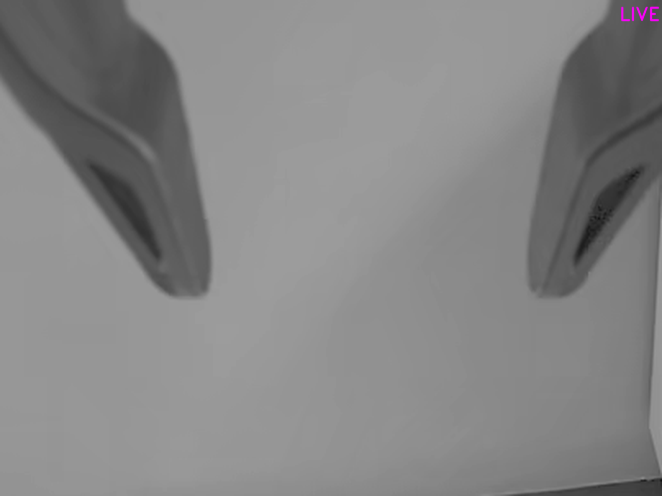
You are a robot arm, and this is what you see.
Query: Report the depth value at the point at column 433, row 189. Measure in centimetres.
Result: ~67.1 centimeters
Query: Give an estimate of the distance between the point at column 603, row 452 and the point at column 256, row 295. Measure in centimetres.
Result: ~44.7 centimeters
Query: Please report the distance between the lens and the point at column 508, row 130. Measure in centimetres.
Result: ~63.1 centimeters
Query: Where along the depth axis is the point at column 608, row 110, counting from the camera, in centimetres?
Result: ~8.4 centimeters
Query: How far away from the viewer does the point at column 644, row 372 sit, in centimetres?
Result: ~80.6 centimeters
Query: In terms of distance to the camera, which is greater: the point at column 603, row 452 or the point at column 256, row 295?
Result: the point at column 603, row 452
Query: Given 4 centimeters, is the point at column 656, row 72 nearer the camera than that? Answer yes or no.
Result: no
